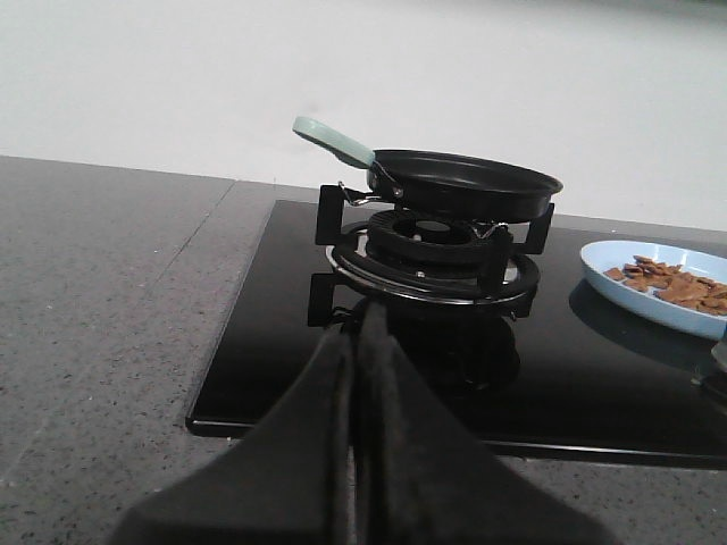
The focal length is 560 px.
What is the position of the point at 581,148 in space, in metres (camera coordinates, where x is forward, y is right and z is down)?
(0.746, 0.288, -0.132)

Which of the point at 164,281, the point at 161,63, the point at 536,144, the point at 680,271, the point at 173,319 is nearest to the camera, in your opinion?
the point at 173,319

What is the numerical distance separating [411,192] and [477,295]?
90mm

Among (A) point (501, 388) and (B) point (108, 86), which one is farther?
(B) point (108, 86)

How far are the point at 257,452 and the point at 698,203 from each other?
86.5 cm

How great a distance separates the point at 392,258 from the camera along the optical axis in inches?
17.38

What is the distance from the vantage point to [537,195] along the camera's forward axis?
1.334 ft

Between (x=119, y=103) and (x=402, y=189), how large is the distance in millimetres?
455

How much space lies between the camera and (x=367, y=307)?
38.5 cm

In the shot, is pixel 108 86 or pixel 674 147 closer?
pixel 108 86

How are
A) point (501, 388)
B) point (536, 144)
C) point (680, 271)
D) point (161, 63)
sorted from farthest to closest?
point (536, 144)
point (161, 63)
point (680, 271)
point (501, 388)

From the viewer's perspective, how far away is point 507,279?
448 millimetres

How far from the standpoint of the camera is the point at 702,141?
753 millimetres

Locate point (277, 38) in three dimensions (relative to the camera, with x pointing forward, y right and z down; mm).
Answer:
(676, -105, -253)

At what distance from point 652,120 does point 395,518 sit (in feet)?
2.611

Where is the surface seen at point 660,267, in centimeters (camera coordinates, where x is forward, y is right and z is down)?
(51.7, 27.3, 1.9)

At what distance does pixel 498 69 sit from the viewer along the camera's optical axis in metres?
0.703

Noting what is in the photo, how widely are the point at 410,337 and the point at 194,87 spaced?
484 mm

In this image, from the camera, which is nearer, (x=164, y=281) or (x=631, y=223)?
(x=164, y=281)

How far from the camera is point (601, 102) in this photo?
0.725 metres

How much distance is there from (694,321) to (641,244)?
0.579 feet

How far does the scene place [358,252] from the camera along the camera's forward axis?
0.460 m

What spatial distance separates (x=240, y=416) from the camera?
260 mm
